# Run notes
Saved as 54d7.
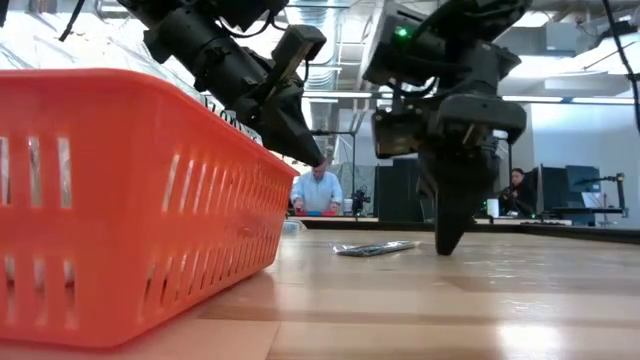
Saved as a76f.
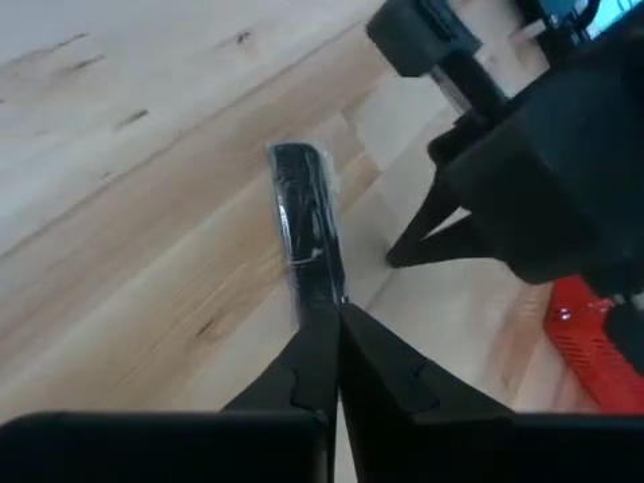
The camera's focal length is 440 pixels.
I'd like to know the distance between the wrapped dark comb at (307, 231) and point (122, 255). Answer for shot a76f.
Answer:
9.0 centimetres
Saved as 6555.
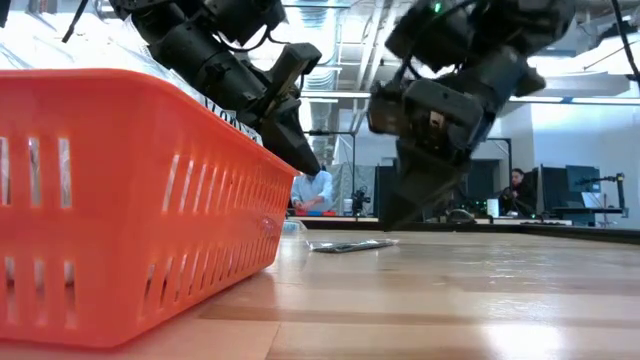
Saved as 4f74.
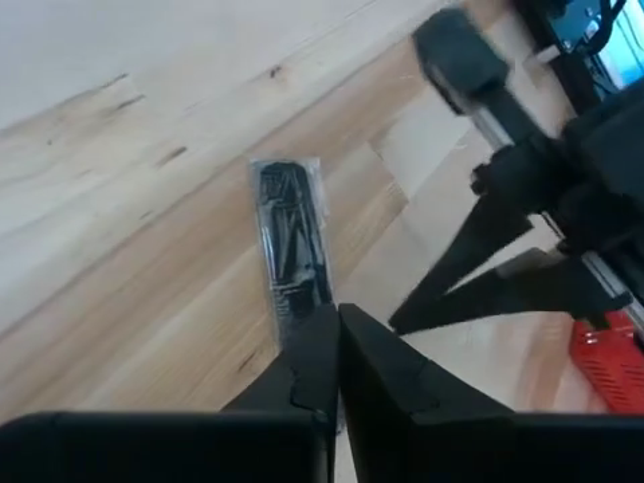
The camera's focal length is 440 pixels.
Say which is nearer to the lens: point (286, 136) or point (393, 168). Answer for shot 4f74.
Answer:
point (286, 136)
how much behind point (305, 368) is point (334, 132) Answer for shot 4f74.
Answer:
17.1 centimetres
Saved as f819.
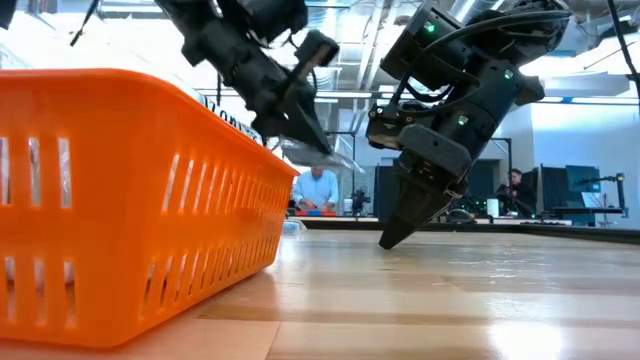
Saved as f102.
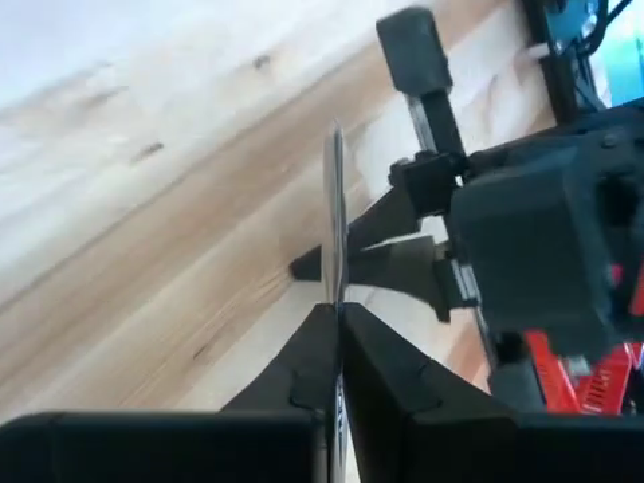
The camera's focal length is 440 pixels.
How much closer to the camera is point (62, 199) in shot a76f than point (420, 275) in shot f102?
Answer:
4.9 centimetres
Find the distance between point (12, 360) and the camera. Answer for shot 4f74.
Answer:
13.1 centimetres
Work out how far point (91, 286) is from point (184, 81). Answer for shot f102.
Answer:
9.9 centimetres
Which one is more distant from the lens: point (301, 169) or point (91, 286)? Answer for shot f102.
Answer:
point (301, 169)
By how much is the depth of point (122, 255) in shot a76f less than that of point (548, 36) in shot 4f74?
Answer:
25.6 centimetres
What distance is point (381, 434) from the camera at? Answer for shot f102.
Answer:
7.0 centimetres
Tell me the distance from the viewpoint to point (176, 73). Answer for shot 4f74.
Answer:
19.0 centimetres
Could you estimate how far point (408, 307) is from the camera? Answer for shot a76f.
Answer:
25.2 centimetres
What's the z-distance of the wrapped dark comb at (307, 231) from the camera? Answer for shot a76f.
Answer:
21.9 centimetres
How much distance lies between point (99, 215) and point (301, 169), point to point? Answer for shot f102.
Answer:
10.8 centimetres
